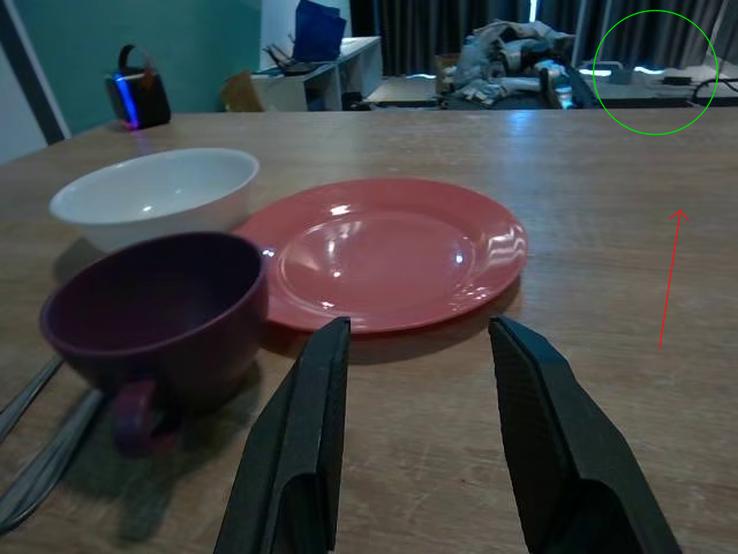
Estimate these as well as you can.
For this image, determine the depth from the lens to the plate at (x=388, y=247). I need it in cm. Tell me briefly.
Looks like 32.9 centimetres.
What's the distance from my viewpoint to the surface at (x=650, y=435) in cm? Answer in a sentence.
I'd say 18.5 centimetres.
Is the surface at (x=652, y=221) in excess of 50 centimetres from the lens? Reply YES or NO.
NO
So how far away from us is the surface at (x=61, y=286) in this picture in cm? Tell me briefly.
Approximately 20.0 centimetres.
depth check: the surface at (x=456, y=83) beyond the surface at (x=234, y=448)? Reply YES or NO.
YES
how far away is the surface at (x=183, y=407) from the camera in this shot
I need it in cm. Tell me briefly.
20.5 centimetres from the camera.
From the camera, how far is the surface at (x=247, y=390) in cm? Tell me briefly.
23.1 centimetres or so.
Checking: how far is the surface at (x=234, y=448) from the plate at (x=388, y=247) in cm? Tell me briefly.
Around 17.3 centimetres.
